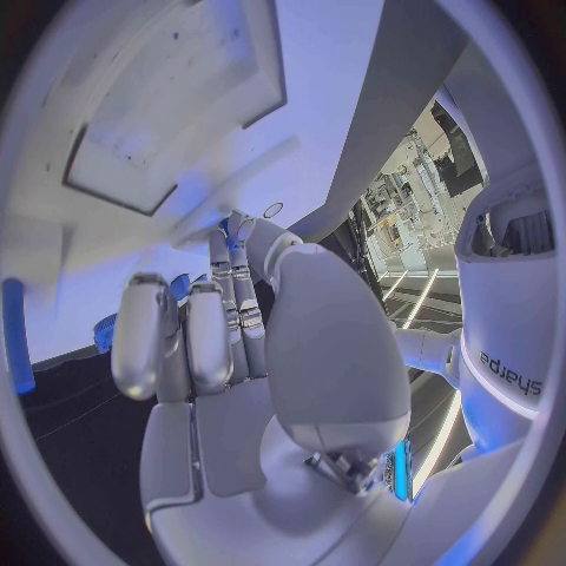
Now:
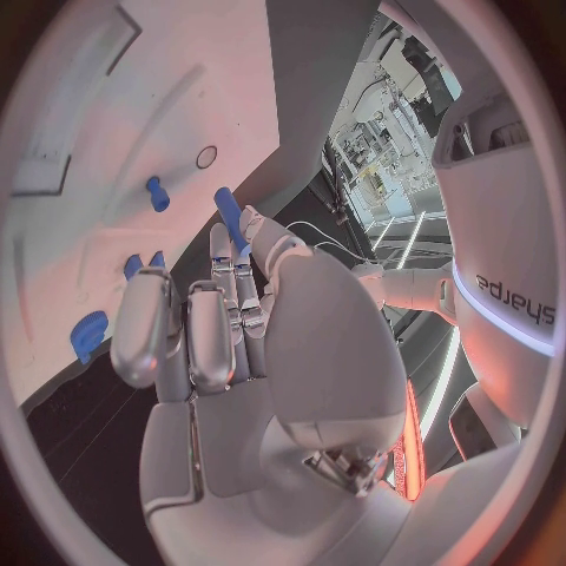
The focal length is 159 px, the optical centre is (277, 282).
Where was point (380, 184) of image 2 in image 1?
[397, 236]
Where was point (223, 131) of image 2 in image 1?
[291, 191]
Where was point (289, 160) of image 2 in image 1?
[326, 214]
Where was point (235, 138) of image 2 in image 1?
[297, 197]
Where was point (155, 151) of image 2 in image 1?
[239, 198]
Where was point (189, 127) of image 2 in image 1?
[270, 185]
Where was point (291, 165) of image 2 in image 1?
[327, 218]
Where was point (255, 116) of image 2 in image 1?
[317, 181]
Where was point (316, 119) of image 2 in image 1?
[358, 184]
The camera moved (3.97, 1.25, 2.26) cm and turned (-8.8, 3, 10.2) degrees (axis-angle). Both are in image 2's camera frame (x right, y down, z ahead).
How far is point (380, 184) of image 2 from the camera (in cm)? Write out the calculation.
Same point in image 1: (397, 236)
Lens distortion: too large to triangulate
Estimated depth ≈ 257.6 cm
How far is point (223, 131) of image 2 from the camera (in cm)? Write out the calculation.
Same point in image 1: (291, 191)
Lens distortion: too large to triangulate
Estimated depth ≈ 11.1 cm
